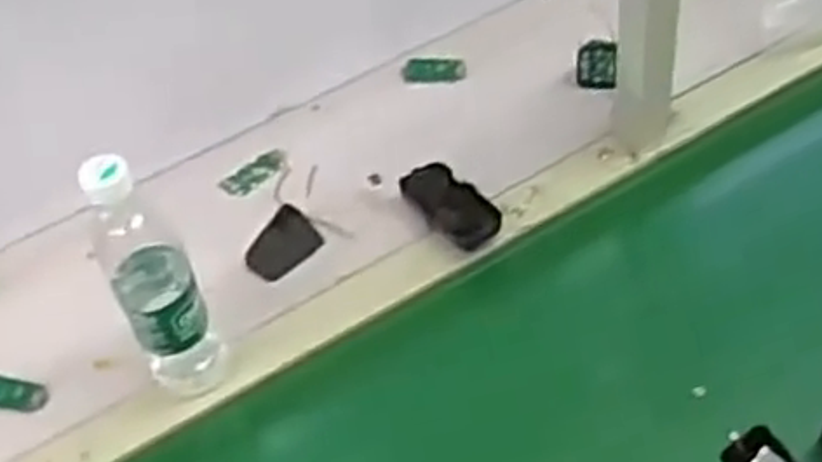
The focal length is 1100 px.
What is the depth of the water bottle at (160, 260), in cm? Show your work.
Edges: (91, 157), (206, 392)
Physical size ≈ 19.8 cm
Size in the image = √((206 − 91)² + (392 − 157)²) = 262 px
Distance from the camera = focal length × physical size ÷ size in the image = 1100 × 19.8 ÷ 262 = 83.1 cm
